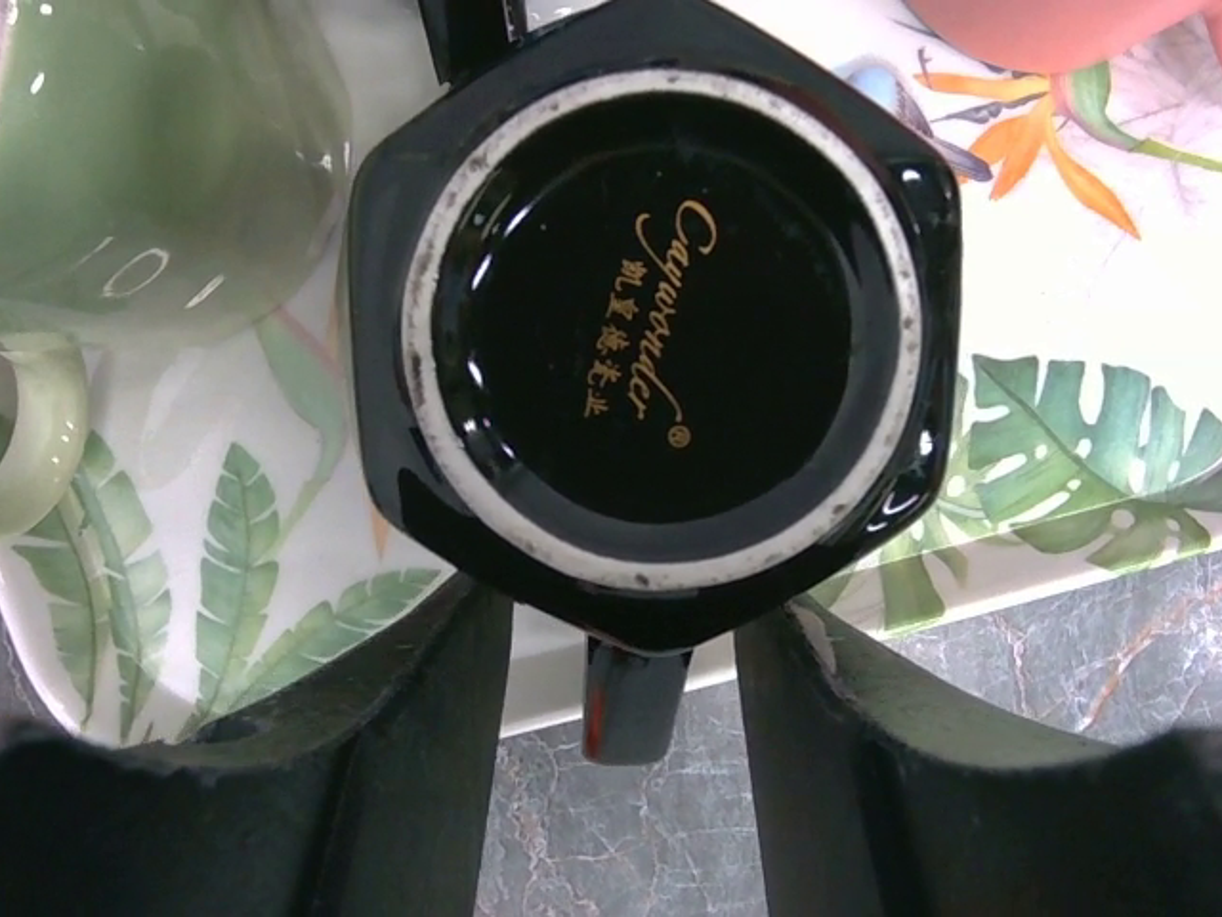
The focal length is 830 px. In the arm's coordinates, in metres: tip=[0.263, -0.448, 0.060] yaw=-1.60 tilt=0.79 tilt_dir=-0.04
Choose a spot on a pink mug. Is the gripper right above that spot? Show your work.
Pink mug: at (1041, 37)
Going straight down, the gripper lands at: (619, 564)
Gap right in the image ≈ 0.088 m
Gap up in the image ≈ 0.103 m
Image right, in the arm's axes = (cos(yaw), sin(yaw)) = (cos(-1.60), sin(-1.60)) = (-0.029, -1.000)
Image up, in the arm's axes = (-sin(yaw), cos(yaw)) = (1.000, -0.029)
Move = gap right × image right + gap up × image up = 0.088 × (-0.029, -1.000) + 0.103 × (1.000, -0.029) = (0.100, -0.091) m
New position = tip + move = (0.263, -0.448) + (0.100, -0.091) = (0.363, -0.539) m
Distance to move = √(0.100² + (-0.091)²) = 0.135 m
Lined up (within 0.02 m)? 0.135 ≥ 0.02, so no
